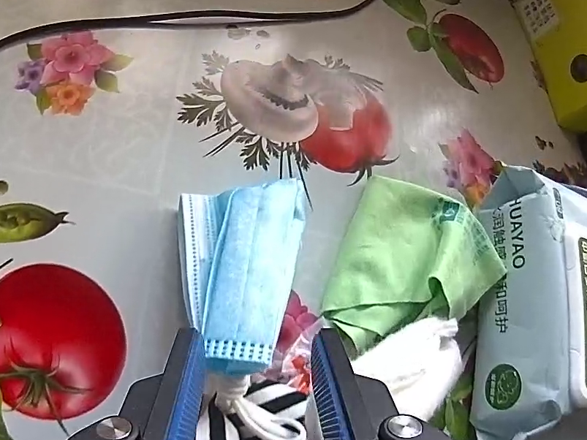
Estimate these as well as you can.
Would the gripper, opening to 0.8 inches, be too small for the blue face mask? Yes or no? Yes.
vertically in the picture, does the wipes pack go down or up to reach the blue face mask? Up.
Which direction, right or left, gets the wipes pack over to the blue face mask? Left.
